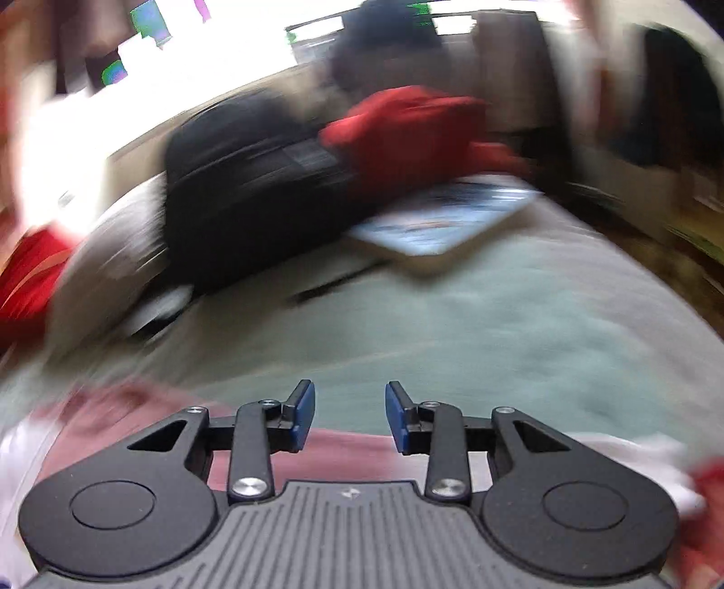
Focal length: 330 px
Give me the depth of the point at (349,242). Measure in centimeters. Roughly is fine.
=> The distance from the camera to the point at (349,242) is 53 centimeters.
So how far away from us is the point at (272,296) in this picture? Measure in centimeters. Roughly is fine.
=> From where the picture was taken, the point at (272,296) is about 47 centimeters away.
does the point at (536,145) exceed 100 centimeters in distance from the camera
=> yes
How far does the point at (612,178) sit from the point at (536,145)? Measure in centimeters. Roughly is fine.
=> Going straight from the point at (536,145) to the point at (612,178) covers 43 centimeters.
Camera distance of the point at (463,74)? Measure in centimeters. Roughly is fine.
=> The point at (463,74) sits 128 centimeters from the camera.
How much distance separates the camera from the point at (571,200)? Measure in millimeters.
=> The point at (571,200) sits 1364 millimeters from the camera.
